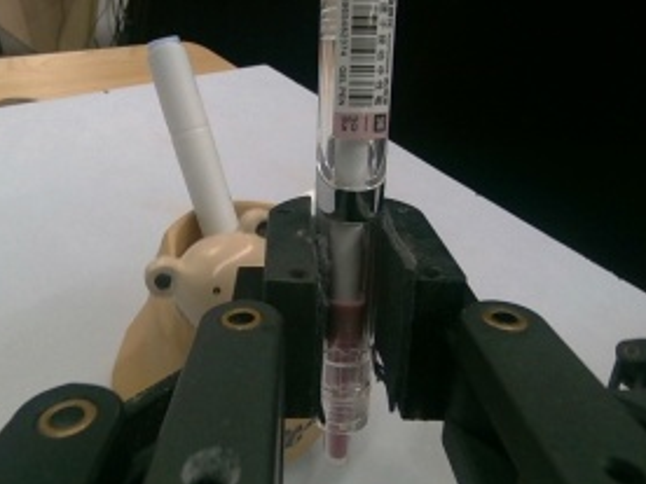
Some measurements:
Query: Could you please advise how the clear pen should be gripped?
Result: Gently, by the sides of its barrel.
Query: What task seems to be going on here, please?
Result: Picking up or placing a pen.
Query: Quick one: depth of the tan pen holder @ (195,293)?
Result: 120 millimetres
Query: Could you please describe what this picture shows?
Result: A black robotic gripper holds a clear pen upright above a white table, with a tan animal-shaped holder containing a white marker behind it.
